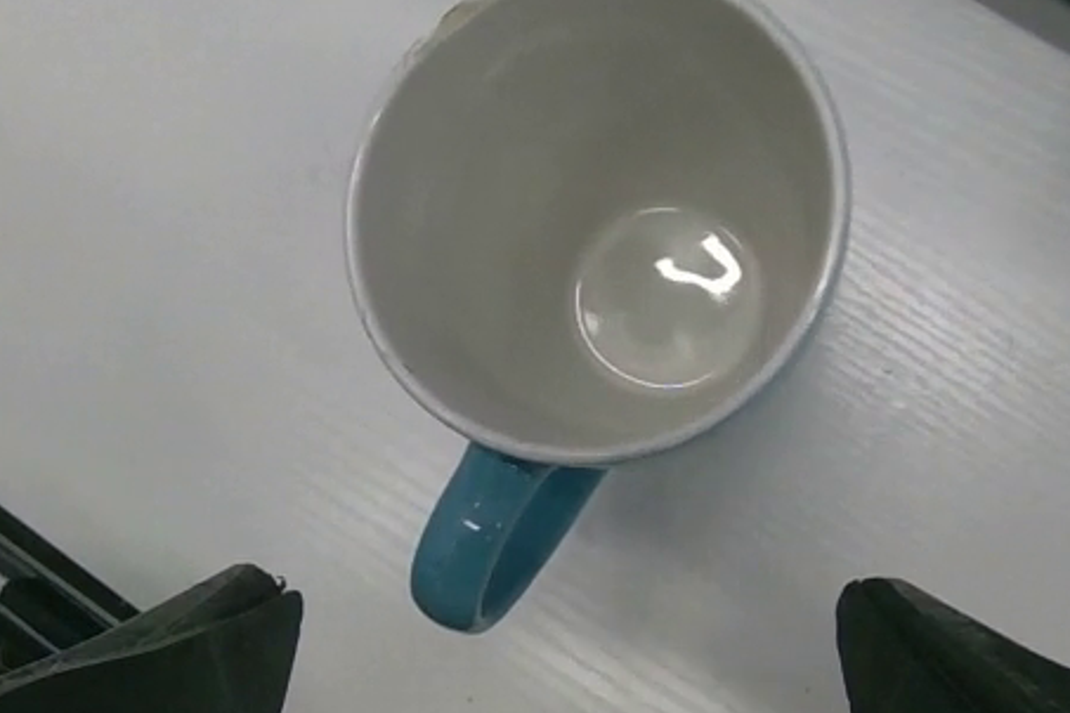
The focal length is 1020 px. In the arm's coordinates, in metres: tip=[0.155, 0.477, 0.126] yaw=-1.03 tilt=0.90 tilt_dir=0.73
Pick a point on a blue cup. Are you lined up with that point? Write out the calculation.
Blue cup: at (598, 206)
Spot straight below the gripper: (670, 547)
Offset right in the picture ≈ -0.017 m
Offset up in the picture ≈ 0.085 m
Picture right, in the arm's axes = (cos(yaw), sin(yaw)) = (cos(-1.03), sin(-1.03)) = (0.515, -0.857)
Picture up, in the arm's axes = (-sin(yaw), cos(yaw)) = (0.857, 0.515)
Move = offset right × picture right + offset up × picture up = -0.017 × (0.515, -0.857) + 0.085 × (0.857, 0.515) = (0.064, 0.058) m
Goal = tip + move = (0.155, 0.477) + (0.064, 0.058) = (0.219, 0.535) m
Length of the move = √(0.064² + 0.058²) = 0.086 m
Lined up (within 0.02 m)? 0.086 ≥ 0.02, so no
